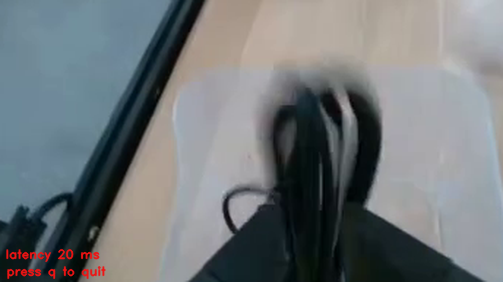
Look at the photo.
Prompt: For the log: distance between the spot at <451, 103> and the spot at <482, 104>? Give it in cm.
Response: Roughly 1.9 cm in a straight line.

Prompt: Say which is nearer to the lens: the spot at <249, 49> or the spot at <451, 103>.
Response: The spot at <451, 103>.

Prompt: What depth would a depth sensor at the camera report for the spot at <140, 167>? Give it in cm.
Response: The camera is 31.9 cm from the spot at <140, 167>.

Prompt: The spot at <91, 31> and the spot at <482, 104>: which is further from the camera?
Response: The spot at <91, 31> lies farther out.

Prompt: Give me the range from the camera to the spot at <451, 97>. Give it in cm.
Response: 31.1 cm from the camera.

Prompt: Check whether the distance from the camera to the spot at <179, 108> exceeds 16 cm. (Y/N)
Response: Y

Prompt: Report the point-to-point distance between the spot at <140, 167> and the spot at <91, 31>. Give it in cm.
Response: About 168.0 cm, straight-line.

